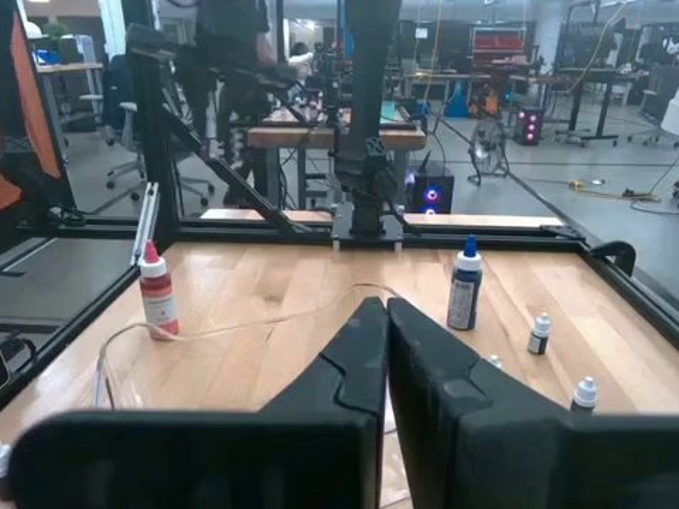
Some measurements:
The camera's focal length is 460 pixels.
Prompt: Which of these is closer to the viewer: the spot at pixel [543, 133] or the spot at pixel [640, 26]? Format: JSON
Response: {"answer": "spot at pixel [640, 26]"}

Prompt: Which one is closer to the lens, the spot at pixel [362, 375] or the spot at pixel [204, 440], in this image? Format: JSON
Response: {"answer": "spot at pixel [204, 440]"}

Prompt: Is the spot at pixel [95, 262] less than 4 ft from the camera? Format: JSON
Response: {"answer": false}

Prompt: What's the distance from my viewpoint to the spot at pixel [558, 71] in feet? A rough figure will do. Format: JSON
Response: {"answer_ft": 16}

